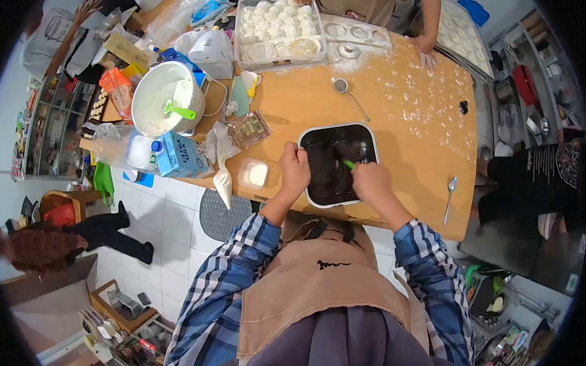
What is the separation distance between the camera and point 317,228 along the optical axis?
46.0 centimetres

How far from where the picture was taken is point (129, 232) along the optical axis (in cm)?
127.1

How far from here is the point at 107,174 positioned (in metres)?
1.266

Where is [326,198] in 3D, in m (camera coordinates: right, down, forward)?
(0.096, 0.047, 0.575)

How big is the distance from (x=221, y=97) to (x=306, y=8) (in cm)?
44.1

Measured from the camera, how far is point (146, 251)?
1.235 m

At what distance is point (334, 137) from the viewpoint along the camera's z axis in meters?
0.564

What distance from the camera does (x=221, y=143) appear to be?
531 millimetres

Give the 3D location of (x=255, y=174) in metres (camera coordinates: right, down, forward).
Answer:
(-0.105, -0.022, 0.547)

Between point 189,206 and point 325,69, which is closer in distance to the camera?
point 325,69

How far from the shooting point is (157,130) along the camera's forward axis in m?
0.469

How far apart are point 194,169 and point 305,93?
0.378m

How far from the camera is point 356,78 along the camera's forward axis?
21.30 inches

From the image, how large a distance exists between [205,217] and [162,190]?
776mm

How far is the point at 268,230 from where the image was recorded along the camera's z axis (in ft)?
1.198

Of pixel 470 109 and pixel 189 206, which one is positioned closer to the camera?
pixel 470 109

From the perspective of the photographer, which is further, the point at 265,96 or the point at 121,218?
the point at 121,218

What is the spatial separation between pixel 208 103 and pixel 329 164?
0.422m

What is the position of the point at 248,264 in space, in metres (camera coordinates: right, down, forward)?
(-0.077, 0.142, 0.321)

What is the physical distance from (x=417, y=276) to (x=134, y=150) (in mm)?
652

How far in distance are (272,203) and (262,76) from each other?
1.343ft
